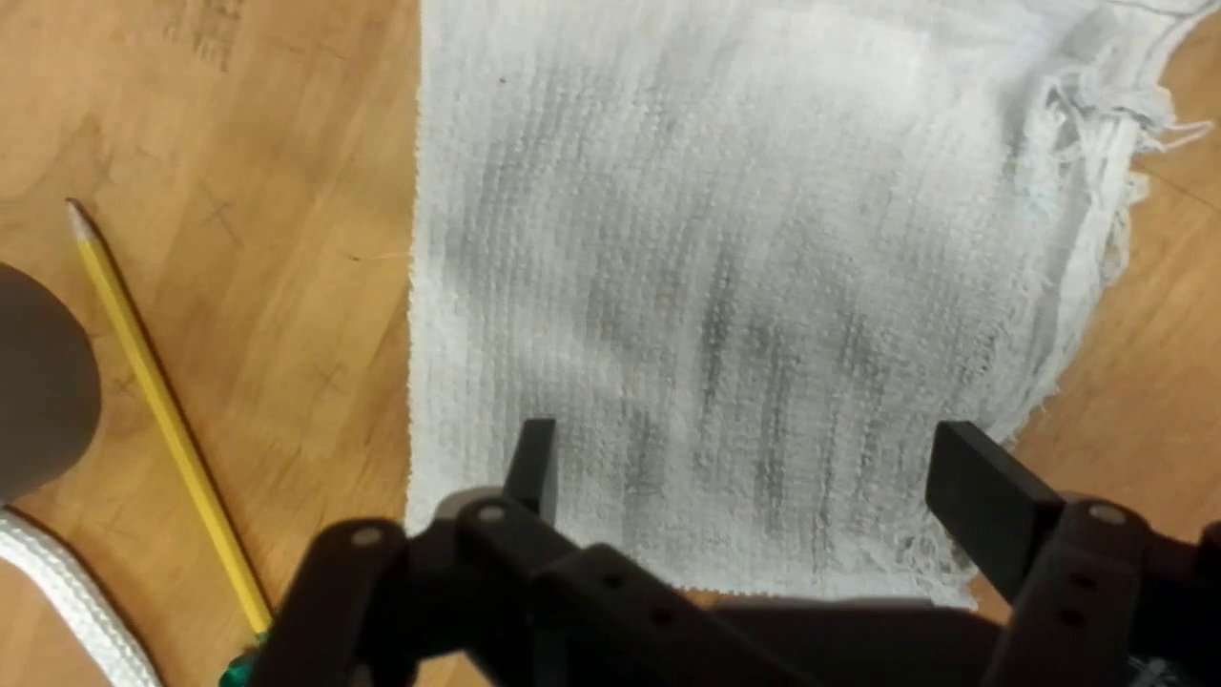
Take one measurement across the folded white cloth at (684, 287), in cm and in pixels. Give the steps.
Actual span ≈ 21.8 cm
Endpoints: (411, 277), (1096, 303)
Span in the image = √((1096 − 411)² + (303 − 277)²) = 685 px
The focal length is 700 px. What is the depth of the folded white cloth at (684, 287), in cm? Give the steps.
Distance = focal length × actual span ÷ span in the image = 700 × 21.8 ÷ 685 = 22.3 cm
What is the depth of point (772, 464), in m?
0.233
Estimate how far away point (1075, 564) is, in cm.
9.5
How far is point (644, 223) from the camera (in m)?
0.222
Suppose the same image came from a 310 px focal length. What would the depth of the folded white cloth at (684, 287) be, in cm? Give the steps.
Distance = focal length × actual span ÷ span in the image = 310 × 21.8 ÷ 685 = 9.9 cm
